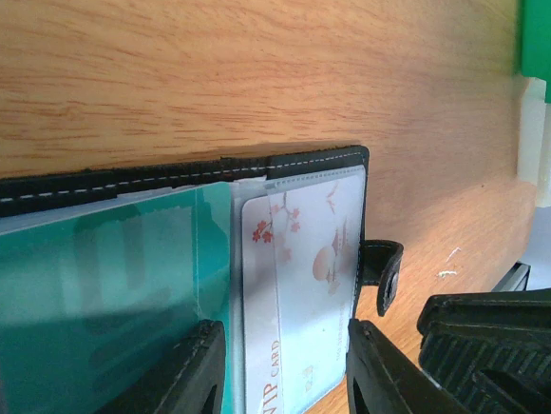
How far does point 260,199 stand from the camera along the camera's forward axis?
10.1 centimetres

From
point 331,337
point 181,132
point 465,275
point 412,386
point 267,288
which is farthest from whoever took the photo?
point 465,275

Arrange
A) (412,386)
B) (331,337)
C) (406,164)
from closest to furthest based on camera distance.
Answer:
(412,386), (331,337), (406,164)

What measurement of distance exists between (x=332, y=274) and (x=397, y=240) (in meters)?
0.072

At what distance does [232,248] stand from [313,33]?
2.81 inches

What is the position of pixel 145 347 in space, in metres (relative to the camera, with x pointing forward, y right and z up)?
(0.079, -0.027, -0.030)

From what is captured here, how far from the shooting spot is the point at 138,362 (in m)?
0.078

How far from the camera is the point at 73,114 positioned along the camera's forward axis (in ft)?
0.234

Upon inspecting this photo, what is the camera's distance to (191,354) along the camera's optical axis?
0.077 meters

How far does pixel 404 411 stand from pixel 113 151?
2.90 inches

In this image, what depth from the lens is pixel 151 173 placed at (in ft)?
0.273

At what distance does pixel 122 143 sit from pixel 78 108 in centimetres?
1.1

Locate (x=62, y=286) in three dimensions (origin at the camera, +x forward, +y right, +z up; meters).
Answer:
(0.063, -0.036, -0.014)

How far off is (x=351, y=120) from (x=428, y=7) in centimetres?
7.7

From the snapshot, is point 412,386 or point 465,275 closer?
point 412,386

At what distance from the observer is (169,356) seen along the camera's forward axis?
74 millimetres

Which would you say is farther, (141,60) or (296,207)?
(296,207)

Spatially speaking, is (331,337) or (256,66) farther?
(331,337)

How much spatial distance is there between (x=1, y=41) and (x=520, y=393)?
0.161 metres

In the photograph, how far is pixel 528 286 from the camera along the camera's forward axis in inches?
24.11

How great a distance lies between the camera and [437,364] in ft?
0.354

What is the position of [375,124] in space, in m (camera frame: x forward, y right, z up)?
(0.153, 0.041, 0.034)

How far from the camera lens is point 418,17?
163 millimetres
